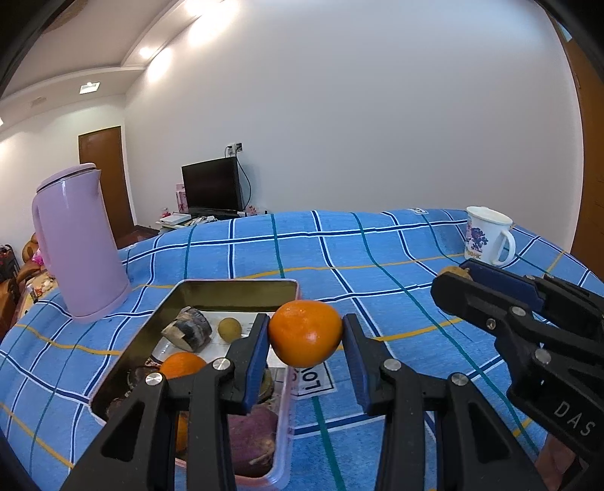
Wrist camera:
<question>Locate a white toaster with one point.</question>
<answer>This image doesn't seem to have a white toaster in it.</answer>
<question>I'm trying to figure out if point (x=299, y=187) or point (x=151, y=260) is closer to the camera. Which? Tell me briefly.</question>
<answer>Of point (x=299, y=187) and point (x=151, y=260), the lower depth value goes to point (x=151, y=260).</answer>
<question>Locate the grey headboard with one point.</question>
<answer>This photo doesn't show any grey headboard.</answer>
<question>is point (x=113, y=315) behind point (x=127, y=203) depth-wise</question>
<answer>No.</answer>
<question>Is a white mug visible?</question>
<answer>Yes.</answer>
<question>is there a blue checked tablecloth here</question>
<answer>Yes.</answer>
